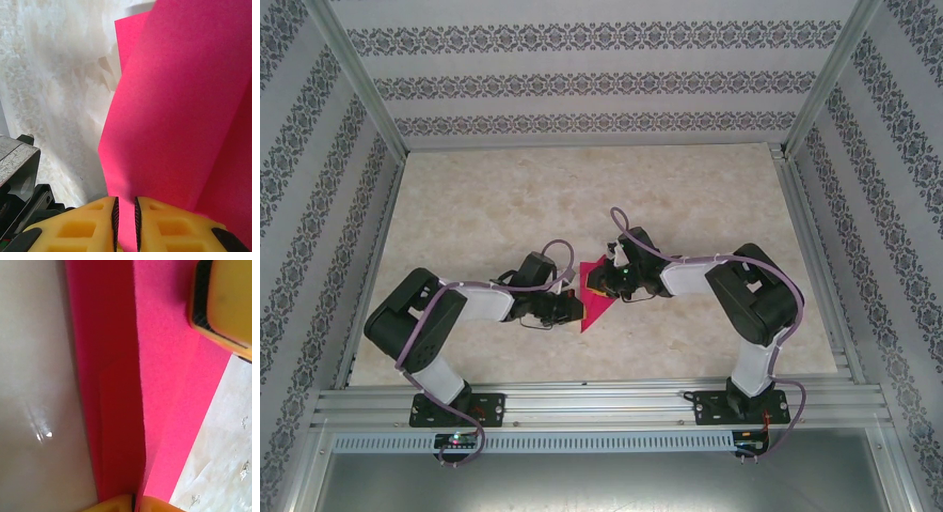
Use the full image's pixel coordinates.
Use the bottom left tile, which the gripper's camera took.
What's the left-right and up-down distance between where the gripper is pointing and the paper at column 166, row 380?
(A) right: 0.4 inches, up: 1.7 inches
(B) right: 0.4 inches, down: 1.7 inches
A
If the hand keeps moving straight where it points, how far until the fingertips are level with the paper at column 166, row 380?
0.5 inches
